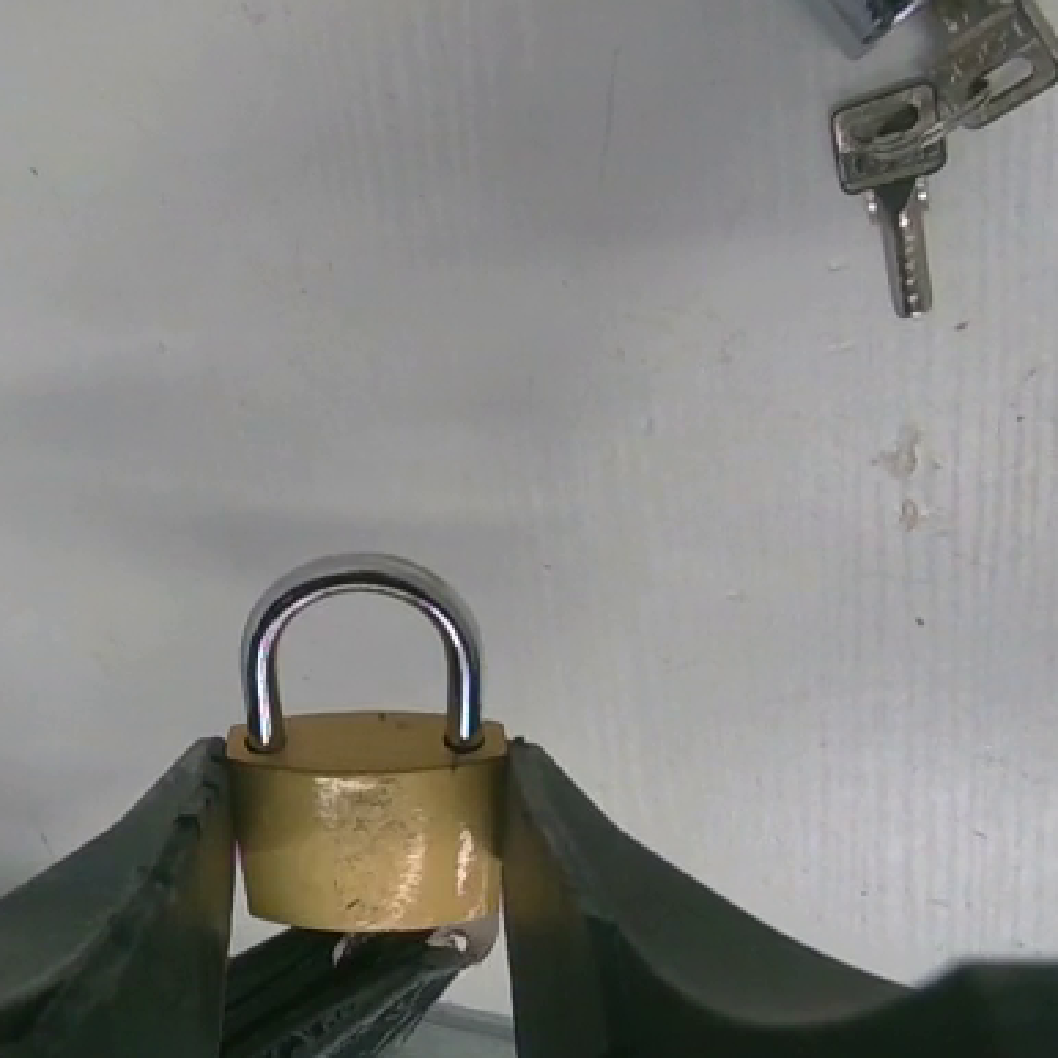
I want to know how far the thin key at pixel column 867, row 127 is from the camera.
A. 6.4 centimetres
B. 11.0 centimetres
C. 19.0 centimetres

C

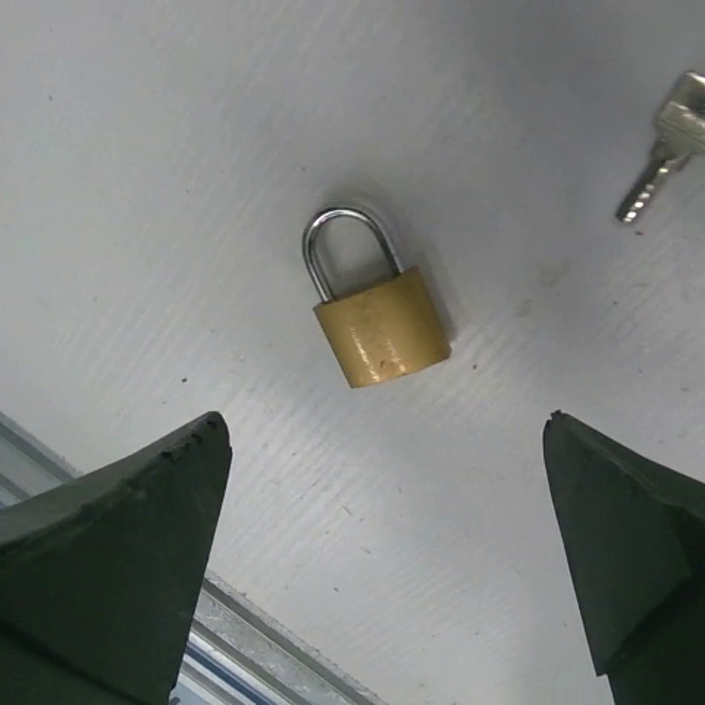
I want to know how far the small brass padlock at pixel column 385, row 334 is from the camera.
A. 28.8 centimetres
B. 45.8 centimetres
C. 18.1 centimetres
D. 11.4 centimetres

C

